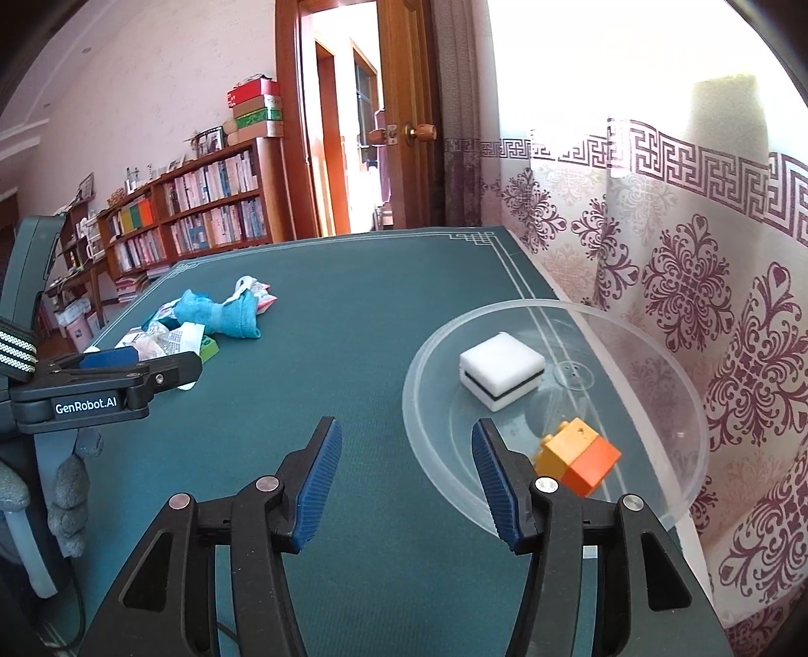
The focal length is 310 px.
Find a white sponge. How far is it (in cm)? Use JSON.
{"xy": [500, 370], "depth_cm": 21.1}
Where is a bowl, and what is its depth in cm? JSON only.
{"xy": [607, 375], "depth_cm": 23.0}
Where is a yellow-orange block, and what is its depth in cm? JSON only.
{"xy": [559, 453], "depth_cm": 14.6}
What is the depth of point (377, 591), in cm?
12.2
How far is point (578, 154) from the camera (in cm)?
32.6
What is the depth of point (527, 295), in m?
0.348
